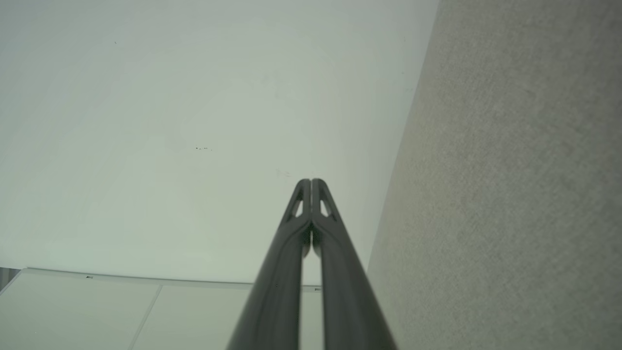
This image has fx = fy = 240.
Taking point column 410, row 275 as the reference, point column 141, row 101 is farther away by twenty-eight centimetres.
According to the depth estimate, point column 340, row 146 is sixty-seven centimetres from the camera.
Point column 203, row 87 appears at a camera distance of fifty-eight centimetres.
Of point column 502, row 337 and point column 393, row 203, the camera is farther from point column 393, row 203.
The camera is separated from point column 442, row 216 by twenty-four centimetres.
